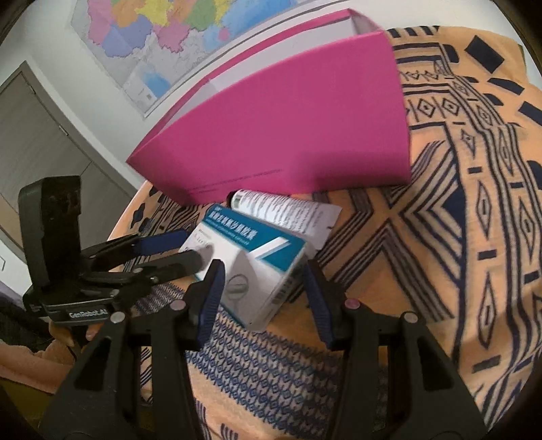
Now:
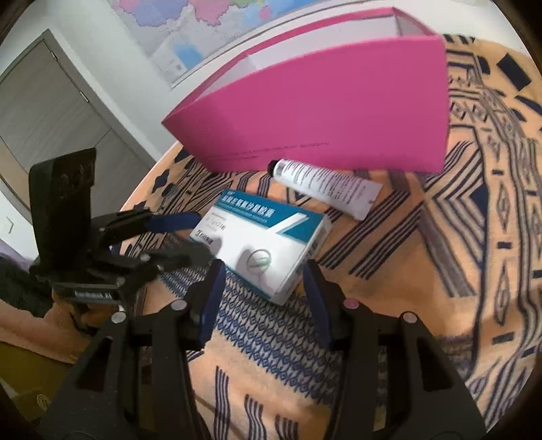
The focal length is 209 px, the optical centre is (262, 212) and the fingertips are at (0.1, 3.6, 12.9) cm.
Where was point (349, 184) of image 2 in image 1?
[306, 211]
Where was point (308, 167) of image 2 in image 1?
[263, 196]
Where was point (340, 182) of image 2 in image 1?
[296, 210]
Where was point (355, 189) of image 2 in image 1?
[312, 216]
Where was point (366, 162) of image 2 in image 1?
[326, 182]
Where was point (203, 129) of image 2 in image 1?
[170, 162]
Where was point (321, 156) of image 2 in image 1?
[278, 182]
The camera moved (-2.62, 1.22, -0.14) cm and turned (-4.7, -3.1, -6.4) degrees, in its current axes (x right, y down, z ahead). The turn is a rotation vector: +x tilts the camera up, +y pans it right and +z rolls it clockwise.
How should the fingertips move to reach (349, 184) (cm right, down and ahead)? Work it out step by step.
Same point in image 1: (306, 211)
Lens distortion: too large to triangulate
Depth ≈ 14.6 cm
Right of the camera ≈ 6.5 cm
Down from the camera ≈ -2.1 cm
Offset = (right, down, depth) - fingertips = (6.5, -2.1, 14.6) - (0.1, 3.6, 12.9) = (6.4, -5.7, 1.7) cm
Between the fingers? no
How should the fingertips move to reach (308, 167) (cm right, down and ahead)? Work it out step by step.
Same point in image 1: (263, 196)
Lens distortion: small
With the camera's turn undone = (263, 196) rotated by (4.7, 3.1, 6.4) degrees = (277, 179)
Shift in x = 277 - 308 = -31 px
Pixels from centre = 277 - 262 = 15 px
Depth = (focal length · move right - pixels from centre · move ahead) / shift = (209 · (-2.62) - 15 · (-0.14)) / (-31) = (-547.58 - (-2.1)) / (-31) = -545.48 / (-31) = 17.6 cm
Right of the camera ≈ 3.9 cm
Down from the camera ≈ -4.0 cm
Offset = (right, down, depth) - fingertips = (3.9, -4.0, 17.6) - (0.1, 3.6, 12.9) = (3.8, -7.6, 4.7) cm
Between the fingers? no
